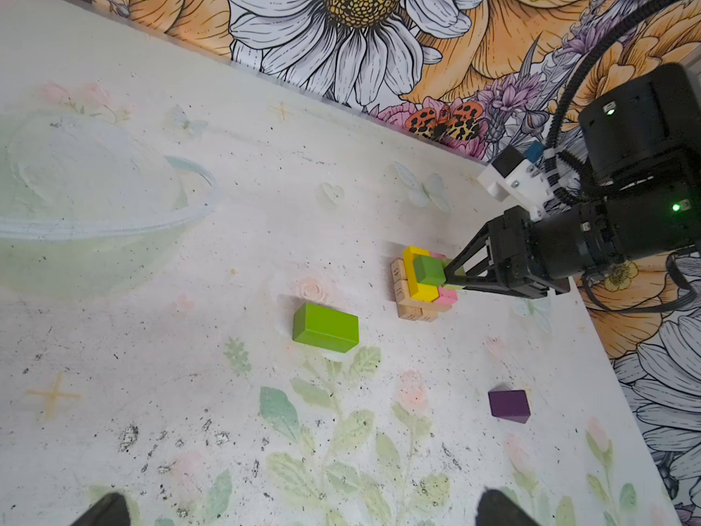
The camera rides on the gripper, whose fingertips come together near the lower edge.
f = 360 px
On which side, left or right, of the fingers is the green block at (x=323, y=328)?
right
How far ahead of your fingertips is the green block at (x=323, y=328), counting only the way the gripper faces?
24.3 cm
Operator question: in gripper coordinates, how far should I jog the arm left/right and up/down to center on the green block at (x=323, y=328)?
right by 2.1 cm, then down by 8.4 cm
